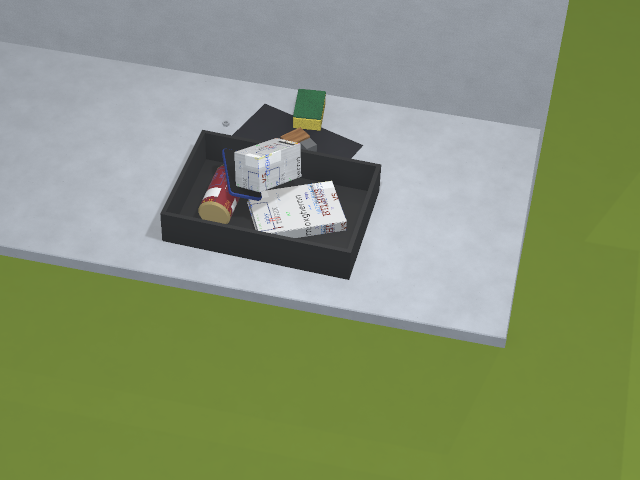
### Give me the range from the camera to the point at 366,399. Measure in feet.
11.9 ft

### For this image, determine the depth of the book at 299,211. Measure in feet.
8.9 ft

### Straight-line distance, the box at 267,164 to the book at 299,211? Measure in feet.
0.4 ft

### Give me the depth of the can at 218,200. Measure in feet.
8.8 ft

